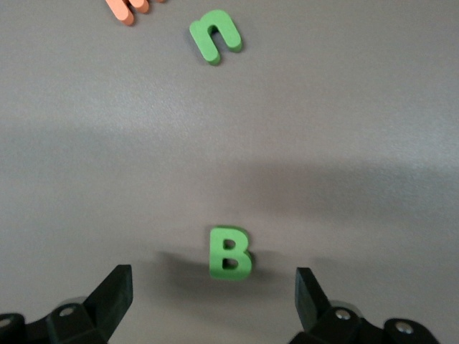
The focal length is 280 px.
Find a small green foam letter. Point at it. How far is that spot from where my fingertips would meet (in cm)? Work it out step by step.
Where the fingertips would meet: at (214, 280), depth ≈ 16.4 cm
Small green foam letter: at (230, 256), depth ≈ 16.2 cm
Ahead = object depth - fingertip depth = 16.2 - 16.4 = -0.2 cm
Right of the fingertips ≈ 1.0 cm
Down from the fingertips ≈ -1.5 cm
Straight-line distance = √(ahead² + right² + down²) = √((-0.2)² + 1.0² + (-1.5)²) = 1.8 cm
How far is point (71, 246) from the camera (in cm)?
18.0
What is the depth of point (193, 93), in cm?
16.4
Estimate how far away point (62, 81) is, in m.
0.171
